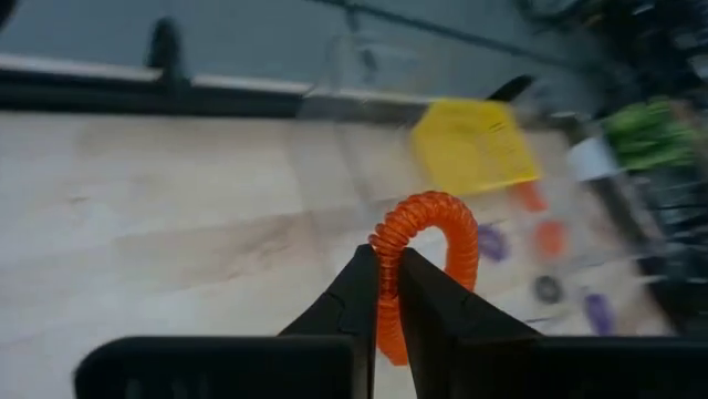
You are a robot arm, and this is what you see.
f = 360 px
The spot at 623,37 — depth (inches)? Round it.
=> 157
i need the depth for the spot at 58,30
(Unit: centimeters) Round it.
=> 26
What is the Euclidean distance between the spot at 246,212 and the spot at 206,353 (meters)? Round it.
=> 0.27
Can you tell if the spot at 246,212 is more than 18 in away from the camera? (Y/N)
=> N
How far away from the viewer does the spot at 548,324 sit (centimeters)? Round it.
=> 44
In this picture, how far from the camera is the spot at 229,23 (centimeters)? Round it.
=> 159
